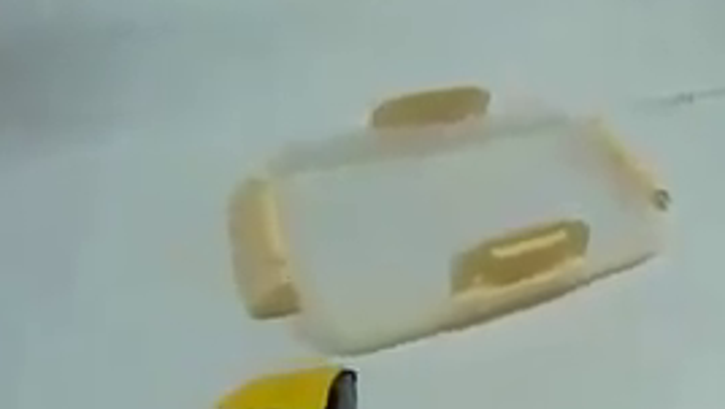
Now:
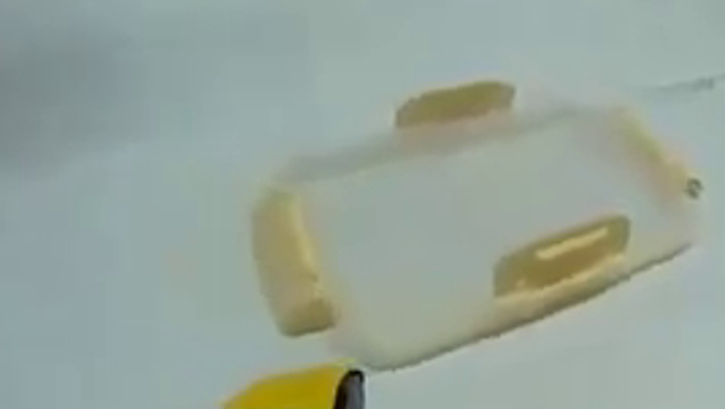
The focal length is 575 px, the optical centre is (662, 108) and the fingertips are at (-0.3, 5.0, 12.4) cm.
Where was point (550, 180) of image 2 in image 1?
[520, 184]
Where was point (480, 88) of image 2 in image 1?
[458, 92]
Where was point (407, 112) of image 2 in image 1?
[383, 113]
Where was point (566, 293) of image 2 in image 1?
[525, 293]
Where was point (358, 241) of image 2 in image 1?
[329, 233]
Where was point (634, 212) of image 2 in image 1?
[593, 218]
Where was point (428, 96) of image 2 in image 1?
[407, 98]
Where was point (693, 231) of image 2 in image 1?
[658, 241]
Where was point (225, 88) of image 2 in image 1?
[217, 82]
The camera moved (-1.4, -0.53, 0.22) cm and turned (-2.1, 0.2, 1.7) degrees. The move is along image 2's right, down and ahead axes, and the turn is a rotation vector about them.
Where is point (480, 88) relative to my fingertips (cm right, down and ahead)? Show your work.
In image 1: (458, 92)
Lens distortion: too large to triangulate
Estimated depth ≈ 25.7 cm
Right of the camera ≈ -8.4 cm
Down from the camera ≈ -1.0 cm
Offset = (right, down, depth) - fingertips = (-8.4, -1.0, 25.7) - (-0.3, 5.0, 12.4) = (-8.1, -6.0, 13.3) cm
If I closed now, would that point be between the fingertips? no
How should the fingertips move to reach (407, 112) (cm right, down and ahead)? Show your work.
In image 1: (383, 113)
Lens distortion: too large to triangulate
Estimated depth ≈ 23.6 cm
Right of the camera ≈ -11.3 cm
Down from the camera ≈ 0.2 cm
Offset = (right, down, depth) - fingertips = (-11.3, 0.2, 23.6) - (-0.3, 5.0, 12.4) = (-11.0, -4.8, 11.2) cm
If I closed now, would that point be between the fingertips? no
